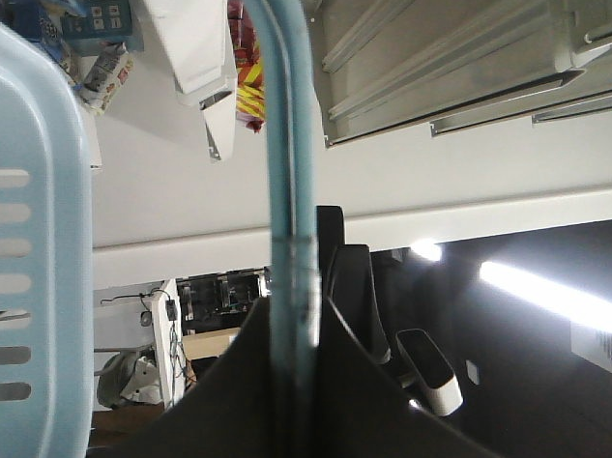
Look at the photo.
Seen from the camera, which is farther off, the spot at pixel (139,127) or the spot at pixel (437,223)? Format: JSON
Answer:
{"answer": "spot at pixel (437,223)"}
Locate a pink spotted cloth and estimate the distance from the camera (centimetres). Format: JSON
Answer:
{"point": null, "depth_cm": null}
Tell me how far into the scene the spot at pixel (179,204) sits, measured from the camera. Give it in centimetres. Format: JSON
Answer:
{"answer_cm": 129.5}
